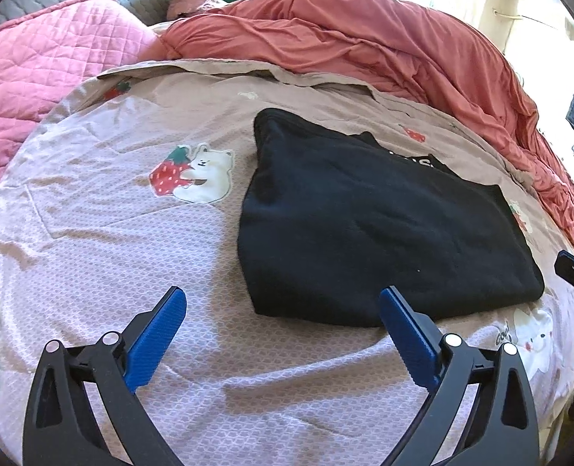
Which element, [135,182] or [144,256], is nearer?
[144,256]

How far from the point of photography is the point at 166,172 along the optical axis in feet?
0.683

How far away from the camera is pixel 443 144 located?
405mm

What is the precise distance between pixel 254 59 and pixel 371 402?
1.903 ft

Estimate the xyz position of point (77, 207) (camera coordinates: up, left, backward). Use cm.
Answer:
(2.2, 19.5, -15.7)

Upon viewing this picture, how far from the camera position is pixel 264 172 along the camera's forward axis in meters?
0.190

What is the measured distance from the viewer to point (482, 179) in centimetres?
36.2

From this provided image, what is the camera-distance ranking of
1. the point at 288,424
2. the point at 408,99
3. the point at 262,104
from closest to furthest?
the point at 288,424 < the point at 262,104 < the point at 408,99

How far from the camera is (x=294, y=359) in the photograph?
121 millimetres

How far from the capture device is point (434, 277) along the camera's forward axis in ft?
0.507

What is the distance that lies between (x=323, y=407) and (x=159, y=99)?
16.89 inches

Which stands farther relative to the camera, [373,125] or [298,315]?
[373,125]

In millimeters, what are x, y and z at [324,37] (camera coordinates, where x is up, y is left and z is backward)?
(468, -95, -426)

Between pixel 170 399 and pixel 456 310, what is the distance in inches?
7.92

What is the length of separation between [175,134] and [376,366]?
0.302m

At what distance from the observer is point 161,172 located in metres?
0.207

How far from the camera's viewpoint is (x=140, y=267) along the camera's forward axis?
0.140 metres

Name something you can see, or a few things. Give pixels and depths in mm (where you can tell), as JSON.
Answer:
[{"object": "black garment", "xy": [378, 226], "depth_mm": 170}, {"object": "pink quilted pillow", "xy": [30, 75]}, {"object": "bed sheet", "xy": [127, 249], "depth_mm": 147}, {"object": "crumpled red duvet", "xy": [359, 36], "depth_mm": 419}]
